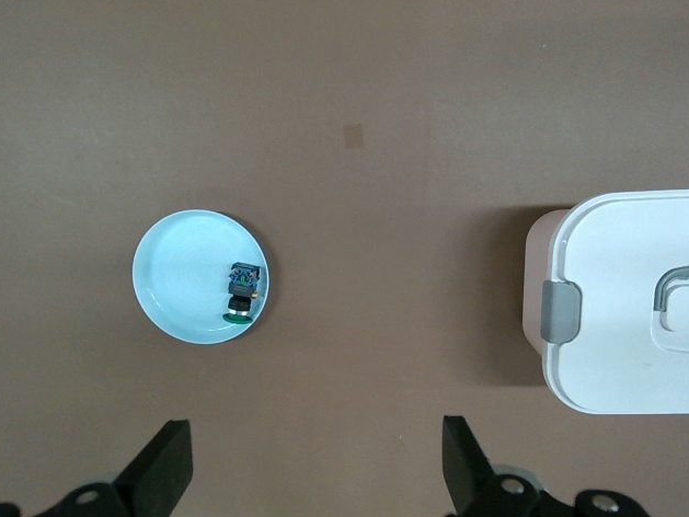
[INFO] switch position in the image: not in this picture
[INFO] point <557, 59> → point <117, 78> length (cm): 55.8
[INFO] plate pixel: <180, 271>
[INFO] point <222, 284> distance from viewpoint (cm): 58.3
